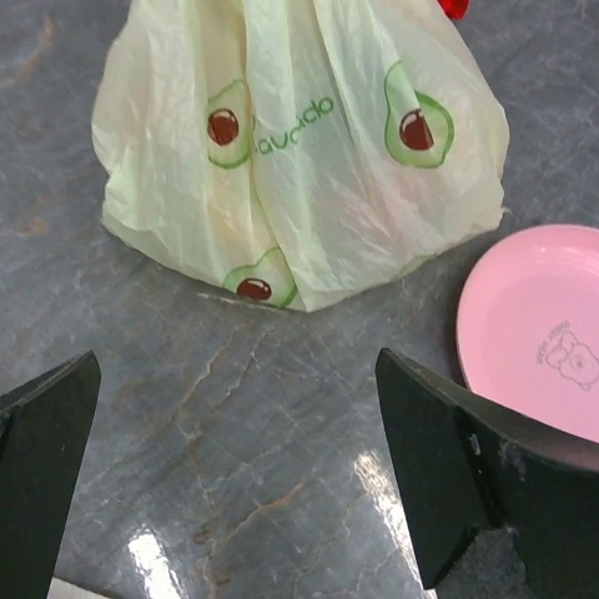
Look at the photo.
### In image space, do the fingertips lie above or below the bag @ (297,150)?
Below

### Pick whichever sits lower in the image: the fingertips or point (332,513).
Point (332,513)

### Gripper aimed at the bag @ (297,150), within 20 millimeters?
No

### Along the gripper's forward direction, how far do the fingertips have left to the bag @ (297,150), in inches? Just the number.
6.5

